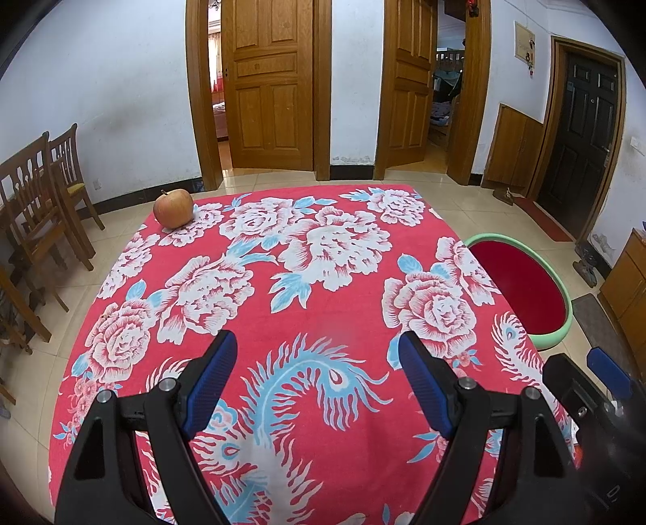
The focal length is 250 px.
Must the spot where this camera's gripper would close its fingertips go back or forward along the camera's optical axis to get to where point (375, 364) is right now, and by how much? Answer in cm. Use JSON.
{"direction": "forward", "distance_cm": 7.2}

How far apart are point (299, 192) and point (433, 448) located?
0.44m

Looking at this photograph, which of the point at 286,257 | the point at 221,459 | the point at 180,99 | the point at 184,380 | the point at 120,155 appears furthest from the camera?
the point at 120,155

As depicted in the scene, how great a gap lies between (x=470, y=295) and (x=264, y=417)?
25.9cm

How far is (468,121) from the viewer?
1620 millimetres

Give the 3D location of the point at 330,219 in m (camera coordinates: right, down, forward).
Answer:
(0.016, -0.074, 0.379)

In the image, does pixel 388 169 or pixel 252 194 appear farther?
pixel 388 169

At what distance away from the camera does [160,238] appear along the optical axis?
350 millimetres

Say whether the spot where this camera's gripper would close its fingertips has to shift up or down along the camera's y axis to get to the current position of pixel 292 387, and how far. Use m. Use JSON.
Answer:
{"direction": "down", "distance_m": 0.065}

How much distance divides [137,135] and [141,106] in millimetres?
250

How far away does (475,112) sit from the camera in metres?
1.50

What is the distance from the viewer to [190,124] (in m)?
1.39

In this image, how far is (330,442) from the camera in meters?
0.15

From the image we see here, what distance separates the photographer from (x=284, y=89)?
1561 millimetres

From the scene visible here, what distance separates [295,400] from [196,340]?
11.4cm

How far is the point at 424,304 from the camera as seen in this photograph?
0.832 feet

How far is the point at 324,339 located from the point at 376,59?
1.84 metres

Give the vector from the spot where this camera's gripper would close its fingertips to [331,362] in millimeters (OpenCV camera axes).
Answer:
(10, 48, 75)

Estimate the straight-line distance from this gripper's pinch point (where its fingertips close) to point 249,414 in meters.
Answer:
0.11

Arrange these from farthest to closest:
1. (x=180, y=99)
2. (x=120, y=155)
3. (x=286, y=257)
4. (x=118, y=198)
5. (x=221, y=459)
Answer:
(x=118, y=198) → (x=120, y=155) → (x=180, y=99) → (x=286, y=257) → (x=221, y=459)

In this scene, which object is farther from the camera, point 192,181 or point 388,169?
point 388,169

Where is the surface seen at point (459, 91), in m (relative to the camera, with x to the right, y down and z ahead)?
(1.929, -2.432, 2.381)

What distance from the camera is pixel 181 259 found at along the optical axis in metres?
0.31

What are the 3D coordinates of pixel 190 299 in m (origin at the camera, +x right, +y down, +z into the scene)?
(-0.148, 0.037, 0.255)

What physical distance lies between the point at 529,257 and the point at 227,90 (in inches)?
90.05

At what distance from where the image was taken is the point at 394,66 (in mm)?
1269

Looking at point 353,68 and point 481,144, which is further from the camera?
point 481,144
